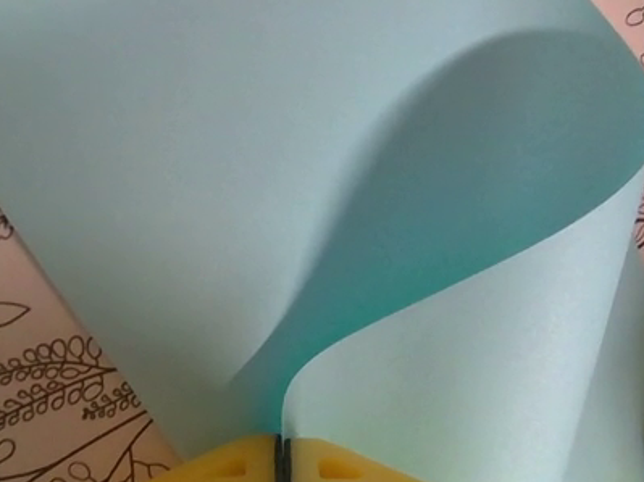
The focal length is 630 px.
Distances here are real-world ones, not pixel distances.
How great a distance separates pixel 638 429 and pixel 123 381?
115 mm

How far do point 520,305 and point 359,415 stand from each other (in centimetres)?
3.7

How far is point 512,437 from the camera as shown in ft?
0.390

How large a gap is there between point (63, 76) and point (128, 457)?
53 millimetres

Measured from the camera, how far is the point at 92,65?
0.258 ft

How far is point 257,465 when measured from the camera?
8.0 centimetres

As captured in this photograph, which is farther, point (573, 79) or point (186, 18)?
point (573, 79)

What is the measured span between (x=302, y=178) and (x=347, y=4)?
28 millimetres

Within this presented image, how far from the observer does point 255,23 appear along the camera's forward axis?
8.9 cm

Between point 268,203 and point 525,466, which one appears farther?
point 525,466

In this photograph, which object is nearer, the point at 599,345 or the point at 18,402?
the point at 18,402

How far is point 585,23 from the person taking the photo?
0.120m

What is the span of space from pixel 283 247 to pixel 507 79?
0.167 ft

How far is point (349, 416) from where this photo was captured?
0.100m

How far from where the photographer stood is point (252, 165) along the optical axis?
3.59 inches

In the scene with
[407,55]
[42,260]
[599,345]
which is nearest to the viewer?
[42,260]

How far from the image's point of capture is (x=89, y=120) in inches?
3.12

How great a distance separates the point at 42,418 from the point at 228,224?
3.6 cm

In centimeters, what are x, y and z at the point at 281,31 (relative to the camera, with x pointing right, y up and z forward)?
(-0.6, 3.1, 9.1)

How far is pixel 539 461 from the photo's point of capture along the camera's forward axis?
0.407ft

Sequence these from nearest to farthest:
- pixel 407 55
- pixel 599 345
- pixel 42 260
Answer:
pixel 42 260
pixel 407 55
pixel 599 345

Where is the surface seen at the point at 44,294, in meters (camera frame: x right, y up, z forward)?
(-0.036, -0.007, 0.079)

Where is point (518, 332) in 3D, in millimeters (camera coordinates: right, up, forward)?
(35, -17, 117)
